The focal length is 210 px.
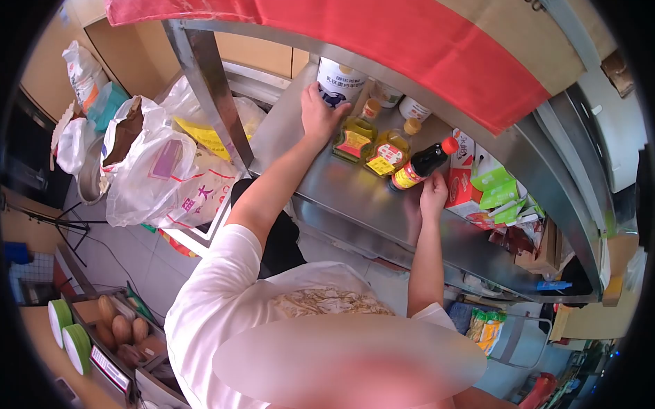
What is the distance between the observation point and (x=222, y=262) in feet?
0.87

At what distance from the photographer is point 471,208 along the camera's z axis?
0.50m

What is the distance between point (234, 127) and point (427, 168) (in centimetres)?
40.0

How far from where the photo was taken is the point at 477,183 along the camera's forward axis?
0.46 metres

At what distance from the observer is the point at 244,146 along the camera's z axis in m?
0.43

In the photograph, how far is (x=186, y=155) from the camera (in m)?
0.45

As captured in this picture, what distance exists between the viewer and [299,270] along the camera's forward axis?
0.56 metres

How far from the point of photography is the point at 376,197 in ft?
2.00

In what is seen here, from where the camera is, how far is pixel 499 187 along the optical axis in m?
0.42

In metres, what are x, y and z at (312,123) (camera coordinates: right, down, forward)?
(-0.034, -0.191, 0.479)

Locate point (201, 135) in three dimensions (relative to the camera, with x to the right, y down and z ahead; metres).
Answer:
(-0.385, -0.207, 0.550)

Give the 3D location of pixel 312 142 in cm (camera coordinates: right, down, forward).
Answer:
(-3.4, -13.8, 46.5)

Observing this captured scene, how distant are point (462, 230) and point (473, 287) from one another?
0.70m

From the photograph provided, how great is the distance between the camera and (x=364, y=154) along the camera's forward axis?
543 millimetres

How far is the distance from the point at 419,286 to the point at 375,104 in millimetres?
414

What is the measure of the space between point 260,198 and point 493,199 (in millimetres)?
553
